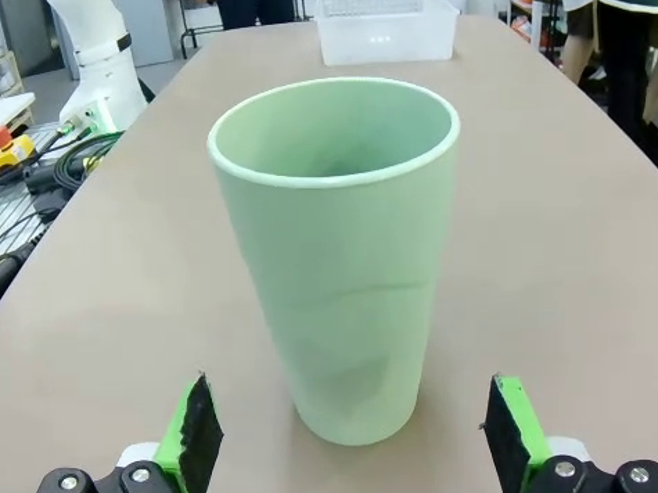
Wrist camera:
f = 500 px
the depth at the spot at column 110, row 173? A rough figure will do.
=> 20 in
Distance from camera to the spot at column 356, row 157: does it exceed 15 in?
=> no
whether the spot at column 107, row 342 is farther from the viewer than the spot at column 495, row 229
=> no
